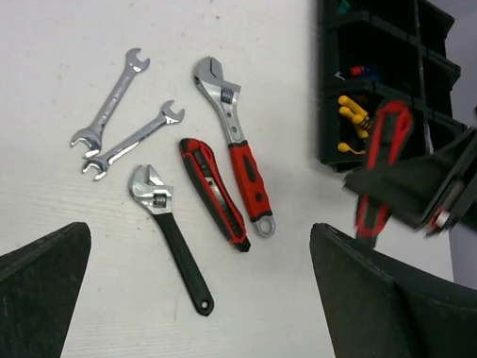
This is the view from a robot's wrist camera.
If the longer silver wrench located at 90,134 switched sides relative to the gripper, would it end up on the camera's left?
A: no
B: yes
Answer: A
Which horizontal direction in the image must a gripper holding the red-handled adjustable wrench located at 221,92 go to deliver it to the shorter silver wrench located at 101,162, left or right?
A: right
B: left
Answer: B
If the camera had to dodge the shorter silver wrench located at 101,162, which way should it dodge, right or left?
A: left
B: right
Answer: B
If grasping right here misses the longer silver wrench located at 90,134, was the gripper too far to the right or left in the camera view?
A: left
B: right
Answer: B
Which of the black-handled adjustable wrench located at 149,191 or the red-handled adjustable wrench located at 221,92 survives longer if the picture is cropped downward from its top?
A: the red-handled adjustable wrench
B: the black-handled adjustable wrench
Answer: B
